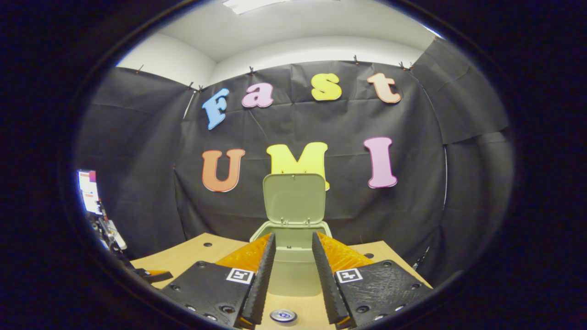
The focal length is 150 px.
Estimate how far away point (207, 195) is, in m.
0.820
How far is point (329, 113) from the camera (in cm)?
79.8
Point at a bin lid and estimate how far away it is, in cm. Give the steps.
Position in the image: (294, 193)
Endpoints: (264, 198), (324, 198)
Apparent size = 324 − 264 = 60 px
Actual size ≈ 19.7 cm
Distance = focal length × actual size / apparent size = 150 × 19.7 / 60 = 49.2 cm
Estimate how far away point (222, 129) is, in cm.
89.0
